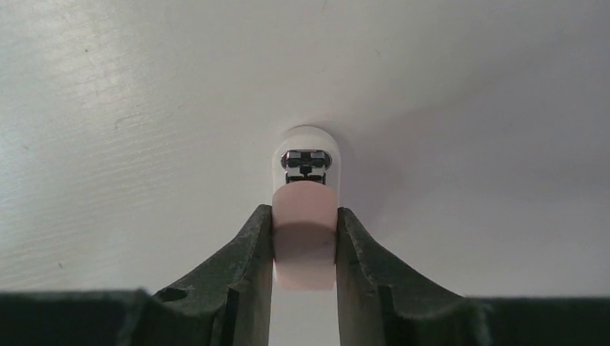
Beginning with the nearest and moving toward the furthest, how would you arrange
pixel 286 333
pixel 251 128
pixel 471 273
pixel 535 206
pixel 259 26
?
pixel 259 26
pixel 251 128
pixel 535 206
pixel 471 273
pixel 286 333

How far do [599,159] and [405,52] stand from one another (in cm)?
10.2

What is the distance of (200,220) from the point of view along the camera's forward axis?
184mm

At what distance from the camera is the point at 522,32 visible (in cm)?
14.1

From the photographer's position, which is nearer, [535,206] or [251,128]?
[251,128]

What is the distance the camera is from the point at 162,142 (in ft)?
0.53

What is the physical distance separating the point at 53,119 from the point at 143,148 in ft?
0.11

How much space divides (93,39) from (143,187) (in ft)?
0.21

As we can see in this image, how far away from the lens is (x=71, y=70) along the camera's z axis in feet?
0.48

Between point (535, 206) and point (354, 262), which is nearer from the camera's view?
point (354, 262)

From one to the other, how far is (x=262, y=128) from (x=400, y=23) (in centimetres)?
6.4

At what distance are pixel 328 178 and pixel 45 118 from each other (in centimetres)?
11.2

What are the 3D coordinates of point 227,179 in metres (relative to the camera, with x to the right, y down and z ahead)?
(-0.033, 0.003, 0.172)

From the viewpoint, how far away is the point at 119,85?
0.15 metres

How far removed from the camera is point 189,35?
0.457 feet

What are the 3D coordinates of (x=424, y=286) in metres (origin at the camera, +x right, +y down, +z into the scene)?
(0.023, 0.022, 0.079)

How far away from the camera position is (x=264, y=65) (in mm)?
146

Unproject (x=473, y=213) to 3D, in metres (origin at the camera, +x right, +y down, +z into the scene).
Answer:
(0.078, 0.019, 0.186)

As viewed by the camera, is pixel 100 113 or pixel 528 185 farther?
pixel 528 185

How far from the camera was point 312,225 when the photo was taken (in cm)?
12.2

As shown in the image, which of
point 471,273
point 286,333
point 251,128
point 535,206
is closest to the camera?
point 251,128

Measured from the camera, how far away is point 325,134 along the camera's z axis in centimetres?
16.0

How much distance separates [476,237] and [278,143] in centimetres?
10.7
